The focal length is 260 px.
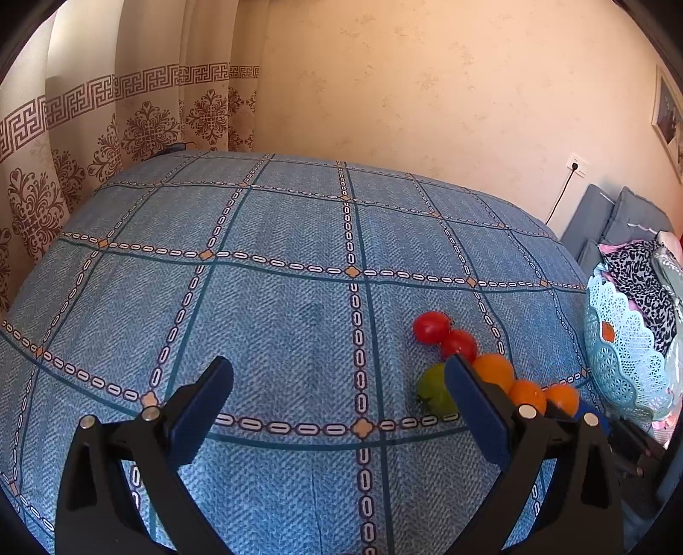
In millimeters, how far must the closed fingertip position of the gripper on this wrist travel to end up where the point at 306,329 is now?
54

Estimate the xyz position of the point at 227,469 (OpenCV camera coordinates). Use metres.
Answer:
(-0.058, 0.098, 0.103)

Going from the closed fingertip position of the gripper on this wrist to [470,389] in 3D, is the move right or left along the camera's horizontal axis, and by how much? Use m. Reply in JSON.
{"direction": "right", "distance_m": 0.051}

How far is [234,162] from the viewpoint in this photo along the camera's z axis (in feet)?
1.158

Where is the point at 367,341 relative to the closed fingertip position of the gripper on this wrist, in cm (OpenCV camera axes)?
(2.1, 0.7, 5.1)

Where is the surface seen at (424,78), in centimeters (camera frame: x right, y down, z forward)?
(32.4, -76.4, 72.5)

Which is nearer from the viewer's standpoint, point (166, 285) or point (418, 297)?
point (166, 285)

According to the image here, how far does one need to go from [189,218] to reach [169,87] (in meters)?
0.366

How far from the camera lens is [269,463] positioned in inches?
4.43

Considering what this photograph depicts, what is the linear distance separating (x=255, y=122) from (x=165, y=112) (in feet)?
1.931

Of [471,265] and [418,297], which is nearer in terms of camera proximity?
[418,297]

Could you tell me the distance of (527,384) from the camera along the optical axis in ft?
0.455

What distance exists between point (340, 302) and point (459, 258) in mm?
156

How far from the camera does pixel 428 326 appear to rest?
0.177 metres

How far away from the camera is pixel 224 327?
0.164 m

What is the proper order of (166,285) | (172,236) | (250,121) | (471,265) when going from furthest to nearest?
(250,121)
(471,265)
(172,236)
(166,285)

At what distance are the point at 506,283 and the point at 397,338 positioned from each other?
172mm

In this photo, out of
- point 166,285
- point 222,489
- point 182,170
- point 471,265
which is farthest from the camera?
point 182,170

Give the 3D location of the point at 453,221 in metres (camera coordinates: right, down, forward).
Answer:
(0.162, -0.086, 0.338)

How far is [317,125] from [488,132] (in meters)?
0.716

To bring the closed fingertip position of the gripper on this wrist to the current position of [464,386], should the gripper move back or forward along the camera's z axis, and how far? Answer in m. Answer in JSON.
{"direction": "back", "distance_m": 0.039}

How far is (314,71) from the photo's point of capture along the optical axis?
2.386 ft

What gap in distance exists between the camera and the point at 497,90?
0.699m

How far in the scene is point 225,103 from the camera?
49.4 centimetres

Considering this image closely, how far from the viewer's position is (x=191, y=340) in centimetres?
15.0

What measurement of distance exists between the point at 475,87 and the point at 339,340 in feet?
3.637

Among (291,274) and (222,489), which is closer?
(222,489)
